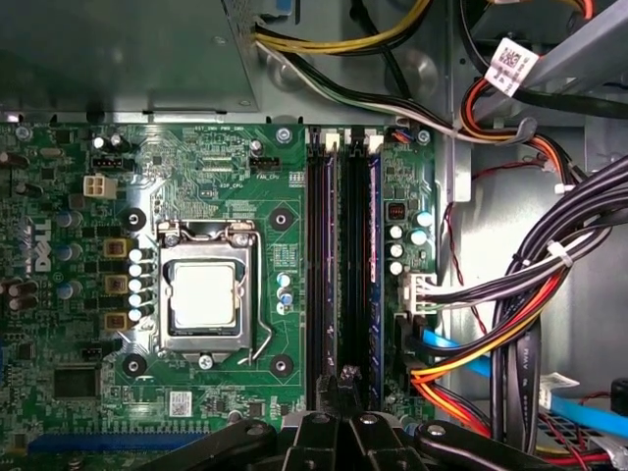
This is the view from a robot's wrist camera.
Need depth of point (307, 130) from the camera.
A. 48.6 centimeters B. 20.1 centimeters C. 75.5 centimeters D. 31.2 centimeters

B

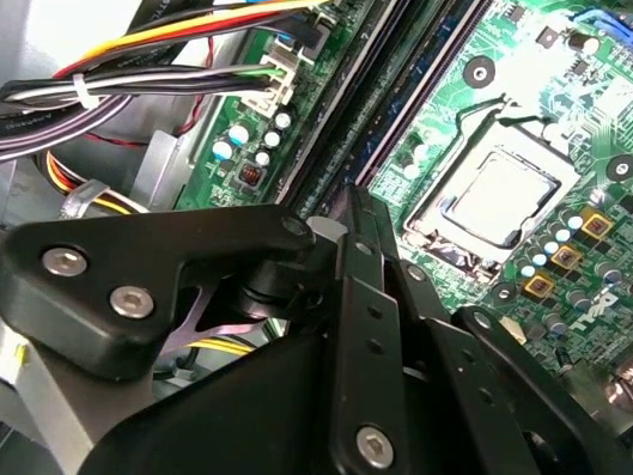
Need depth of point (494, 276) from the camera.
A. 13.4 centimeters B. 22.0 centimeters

B

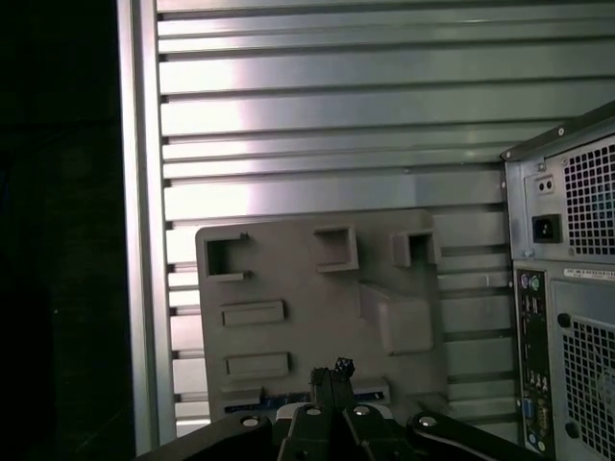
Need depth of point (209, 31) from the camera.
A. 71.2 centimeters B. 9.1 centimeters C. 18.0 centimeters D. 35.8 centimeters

D

